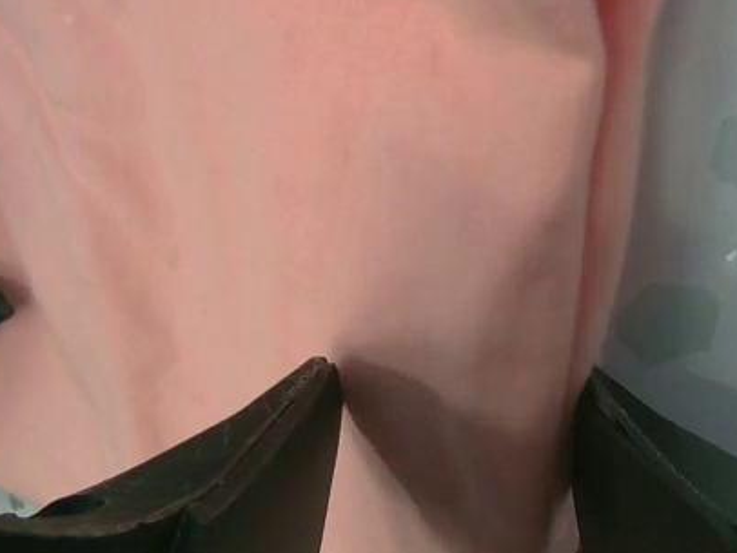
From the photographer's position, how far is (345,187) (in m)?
0.144

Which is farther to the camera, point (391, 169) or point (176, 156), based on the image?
point (176, 156)

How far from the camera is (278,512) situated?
100 mm

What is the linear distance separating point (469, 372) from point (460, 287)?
0.016 meters

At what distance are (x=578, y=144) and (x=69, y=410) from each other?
0.202 meters

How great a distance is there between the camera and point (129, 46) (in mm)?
182

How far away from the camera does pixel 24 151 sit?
220mm

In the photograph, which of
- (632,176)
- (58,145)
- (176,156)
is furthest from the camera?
(58,145)

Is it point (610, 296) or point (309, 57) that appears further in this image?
point (309, 57)

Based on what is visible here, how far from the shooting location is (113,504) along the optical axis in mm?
76

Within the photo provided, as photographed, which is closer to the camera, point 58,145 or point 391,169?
point 391,169

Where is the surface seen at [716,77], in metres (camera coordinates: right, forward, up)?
(0.057, 0.112, 0.033)

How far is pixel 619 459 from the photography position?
93 millimetres

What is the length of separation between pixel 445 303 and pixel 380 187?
0.026m

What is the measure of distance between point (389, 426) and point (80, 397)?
0.135 metres

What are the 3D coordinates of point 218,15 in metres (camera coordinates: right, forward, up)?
(-0.032, 0.159, 0.056)

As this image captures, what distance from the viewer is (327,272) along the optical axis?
0.152 meters

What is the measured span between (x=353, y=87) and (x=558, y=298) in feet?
0.185

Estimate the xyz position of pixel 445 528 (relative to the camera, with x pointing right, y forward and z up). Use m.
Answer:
(0.016, 0.142, -0.051)

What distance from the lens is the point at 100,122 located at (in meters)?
0.194

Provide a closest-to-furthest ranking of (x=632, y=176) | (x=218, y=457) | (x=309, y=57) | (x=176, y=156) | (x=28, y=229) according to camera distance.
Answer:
(x=218, y=457) → (x=632, y=176) → (x=309, y=57) → (x=176, y=156) → (x=28, y=229)

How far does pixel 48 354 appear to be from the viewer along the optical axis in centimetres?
24.7

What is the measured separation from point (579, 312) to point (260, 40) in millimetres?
87
